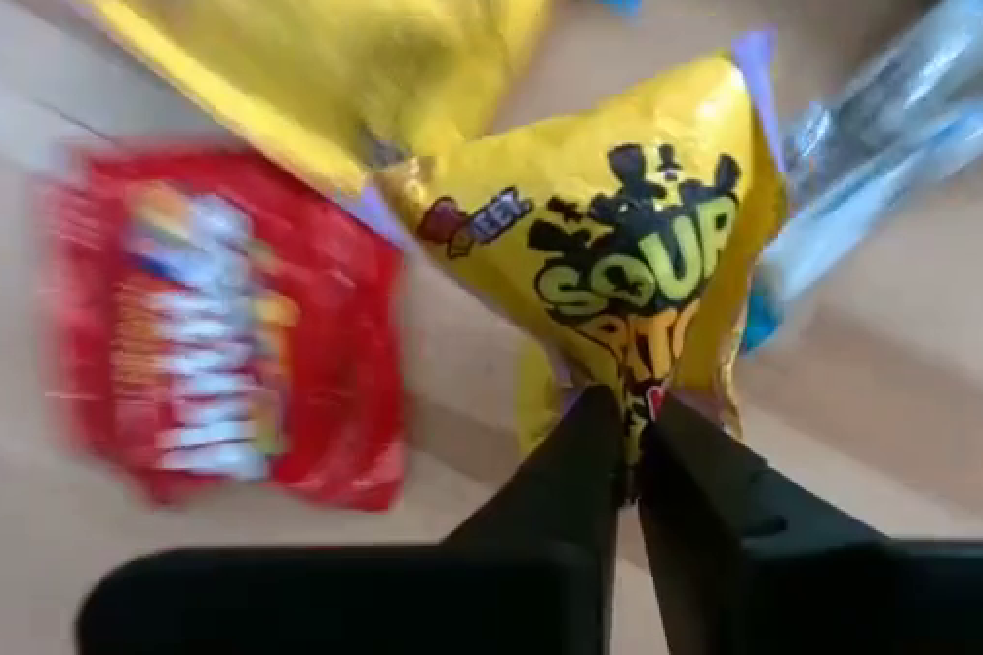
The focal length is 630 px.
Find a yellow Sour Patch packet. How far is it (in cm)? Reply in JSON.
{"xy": [619, 275], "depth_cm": 8.8}
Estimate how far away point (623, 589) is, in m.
0.15
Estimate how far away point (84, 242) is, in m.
0.13
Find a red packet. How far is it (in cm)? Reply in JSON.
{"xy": [229, 353], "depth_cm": 12.9}
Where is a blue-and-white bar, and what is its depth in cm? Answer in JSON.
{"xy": [941, 119], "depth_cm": 12.8}
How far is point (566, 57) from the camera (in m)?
0.14
